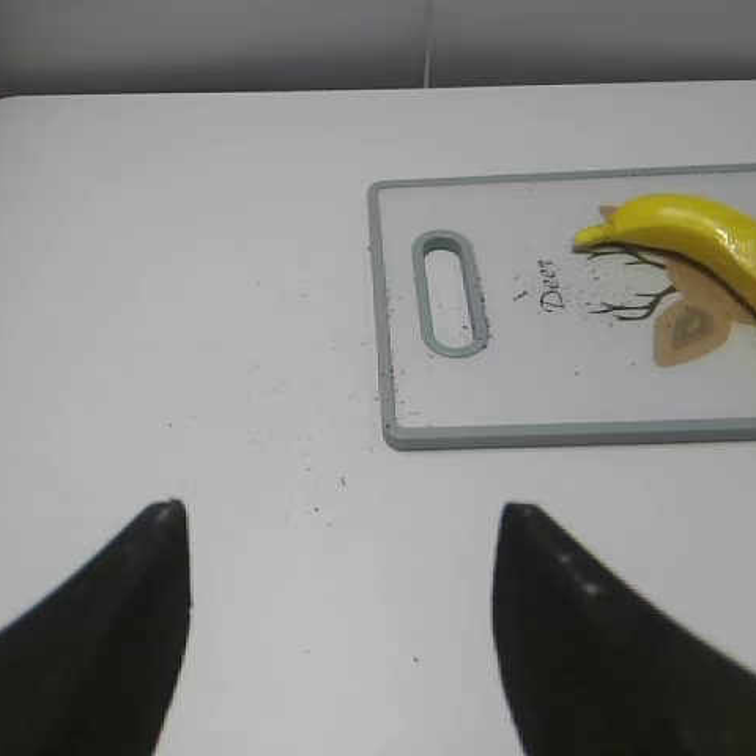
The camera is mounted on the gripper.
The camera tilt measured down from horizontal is 53 degrees.
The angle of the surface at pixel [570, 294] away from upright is 89 degrees.
